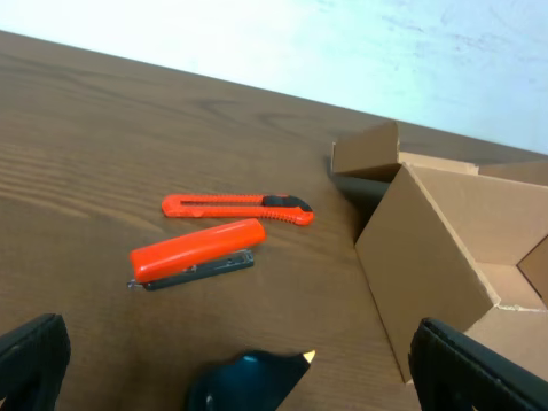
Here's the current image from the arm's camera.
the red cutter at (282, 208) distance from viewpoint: 36.1 centimetres
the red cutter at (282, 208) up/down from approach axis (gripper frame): 9.0 centimetres down
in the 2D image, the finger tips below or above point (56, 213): Below
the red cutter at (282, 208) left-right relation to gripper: Right
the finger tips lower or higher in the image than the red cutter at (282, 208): Lower
